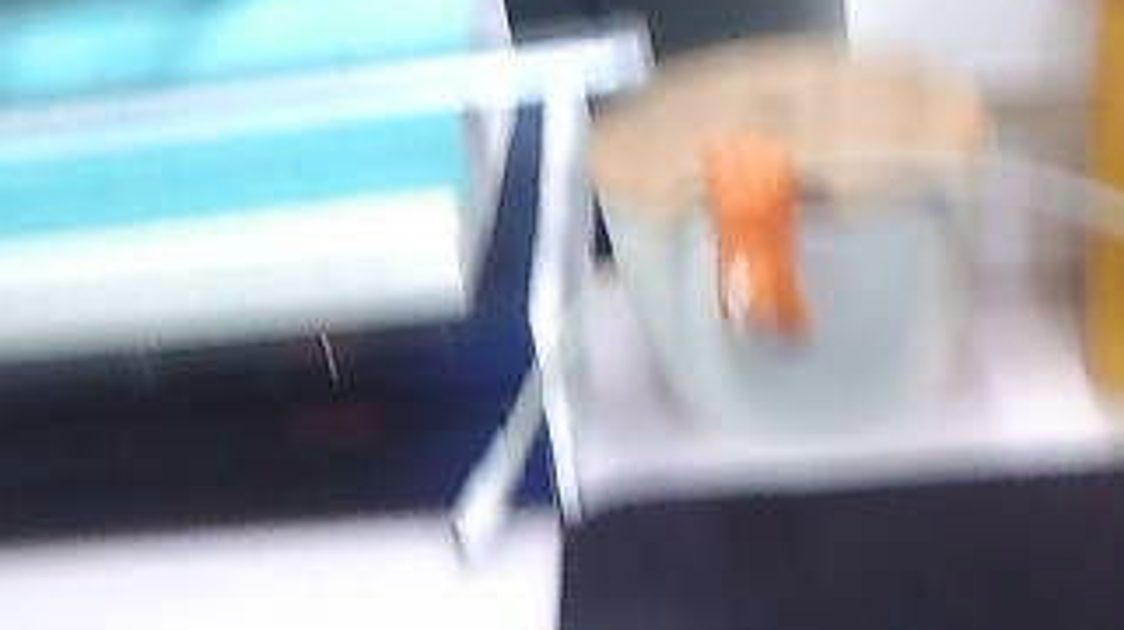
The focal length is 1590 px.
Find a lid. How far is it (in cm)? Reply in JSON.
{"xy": [842, 106], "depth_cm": 41.0}
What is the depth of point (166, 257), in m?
0.426
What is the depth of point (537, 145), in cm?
48.1
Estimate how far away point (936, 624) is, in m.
0.345
